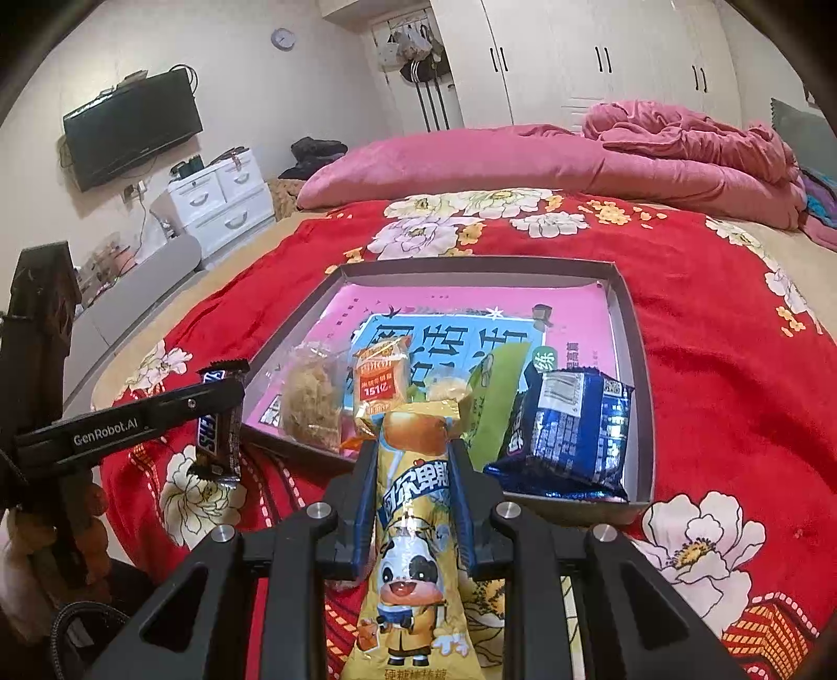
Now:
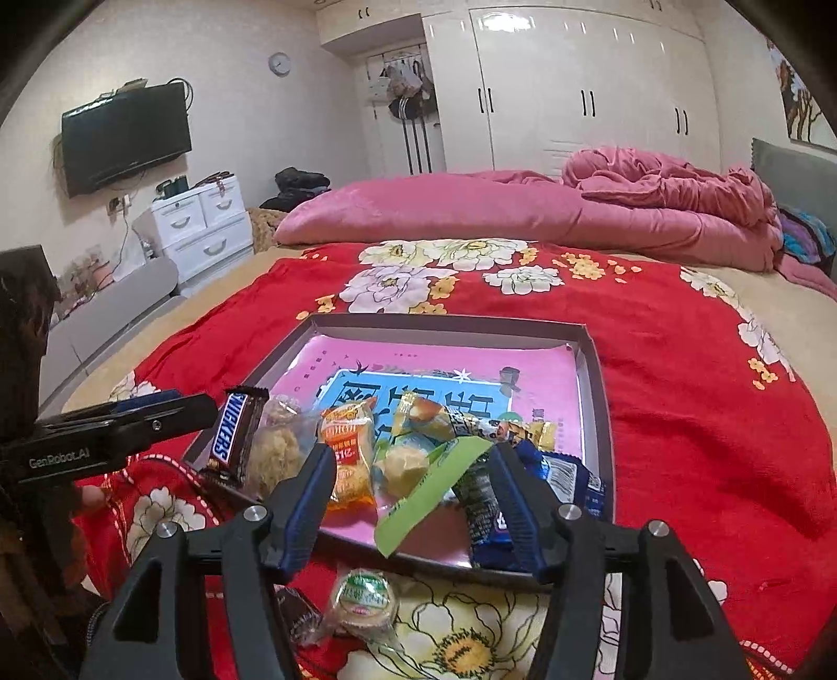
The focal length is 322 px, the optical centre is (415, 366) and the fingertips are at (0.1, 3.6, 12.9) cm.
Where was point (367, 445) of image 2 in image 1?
[403, 379]
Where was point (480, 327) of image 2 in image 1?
[510, 267]
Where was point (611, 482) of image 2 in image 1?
[649, 409]
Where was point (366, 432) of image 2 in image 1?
[402, 367]
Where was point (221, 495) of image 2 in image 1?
[256, 445]
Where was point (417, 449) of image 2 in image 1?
[456, 380]
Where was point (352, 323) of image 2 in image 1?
[382, 270]
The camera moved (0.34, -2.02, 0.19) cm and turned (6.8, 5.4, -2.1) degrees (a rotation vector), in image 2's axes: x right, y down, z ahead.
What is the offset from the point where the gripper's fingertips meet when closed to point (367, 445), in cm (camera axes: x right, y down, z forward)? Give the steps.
Match in image 1: (403, 379)
Lens distortion: too large to triangulate
Depth by eye ≈ 20.8 cm
Right of the camera ≈ -3.2 cm
Down from the camera ≈ 5.3 cm
From the fingertips = (right, down, depth) - fingertips = (-3.2, 5.3, 20.8) - (0.1, 3.6, 12.9) = (-3.3, 1.7, 7.9) cm
Would closing now pinch that exact spot? no
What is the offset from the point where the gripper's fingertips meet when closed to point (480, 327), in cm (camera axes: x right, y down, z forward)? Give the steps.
Match in image 1: (510, 267)
Lens distortion: too large to triangulate
Depth by eye ≈ 31.1 cm
Right of the camera = (x - centre x) × depth / focal length = (480 - 415) × 31.1 / 322 = 6.3 cm
Down from the camera = (y - centre y) × depth / focal length = (327 - 366) × 31.1 / 322 = -3.8 cm
From the fingertips = (right, down, depth) - fingertips = (6.3, -3.8, 31.1) - (0.1, 3.6, 12.9) = (6.2, -7.4, 18.2) cm
Would closing now pinch that exact spot? no
